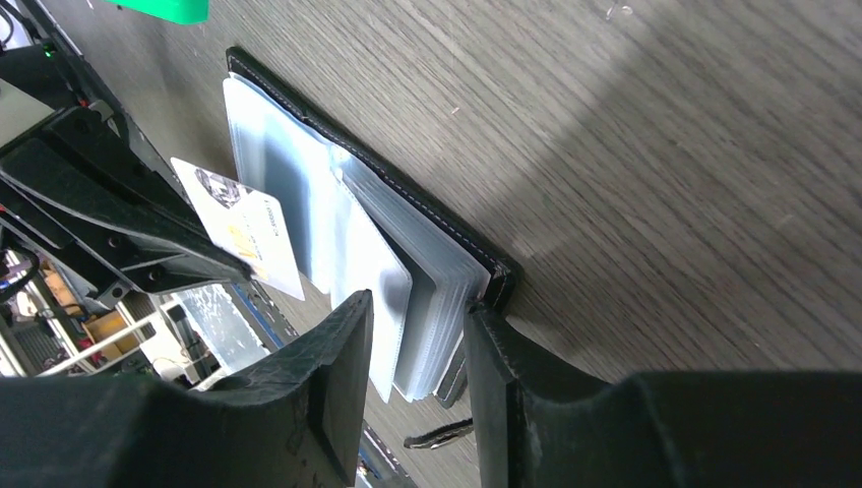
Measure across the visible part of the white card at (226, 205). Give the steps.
Real span ≈ 6.9 cm
Endpoints: (172, 160), (295, 263)
Span in the image = sqrt((295 - 172)^2 + (263 - 160)^2) = 160 px
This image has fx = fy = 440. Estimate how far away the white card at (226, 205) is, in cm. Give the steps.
Depth = focal length * real span / span in the image = 440 * 6.9 / 160 = 19.0 cm
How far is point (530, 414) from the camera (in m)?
0.06
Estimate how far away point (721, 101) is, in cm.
7.4
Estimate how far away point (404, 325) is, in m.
0.16
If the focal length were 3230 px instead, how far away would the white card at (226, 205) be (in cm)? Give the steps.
Depth = focal length * real span / span in the image = 3230 * 6.9 / 160 = 139.3 cm
